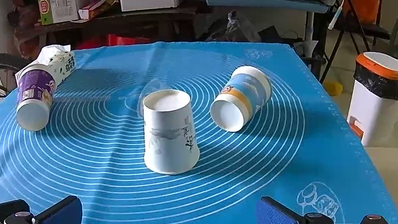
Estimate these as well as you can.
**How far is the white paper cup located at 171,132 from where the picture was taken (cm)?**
27.2 centimeters.

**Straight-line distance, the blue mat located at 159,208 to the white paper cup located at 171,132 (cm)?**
Estimated: 7.6 centimeters.

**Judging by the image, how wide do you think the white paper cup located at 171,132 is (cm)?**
Approximately 5.3 centimeters.

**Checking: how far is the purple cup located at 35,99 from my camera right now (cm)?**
It's about 37.1 centimeters away.

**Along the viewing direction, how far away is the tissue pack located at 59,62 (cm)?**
Around 52.2 centimeters.

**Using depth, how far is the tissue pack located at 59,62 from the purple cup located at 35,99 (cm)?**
Best guess: 18.3 centimeters.

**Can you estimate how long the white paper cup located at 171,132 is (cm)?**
close to 9.1 centimeters

